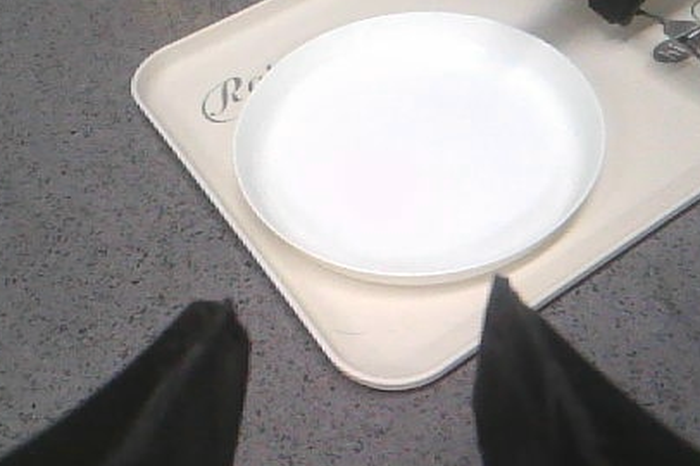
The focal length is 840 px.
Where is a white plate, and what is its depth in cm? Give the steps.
Position in the image: (416, 145)
Endpoints: (235, 147), (604, 147)
Apparent size = 604 − 235 = 369 px
True size ≈ 18.1 cm
Distance from the camera = focal length × true size ÷ apparent size = 840 × 18.1 ÷ 369 = 41.2 cm
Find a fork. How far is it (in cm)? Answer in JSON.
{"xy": [695, 37], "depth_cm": 47.0}
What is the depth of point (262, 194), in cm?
41.3
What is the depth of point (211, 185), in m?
0.429
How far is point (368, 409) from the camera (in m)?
0.343
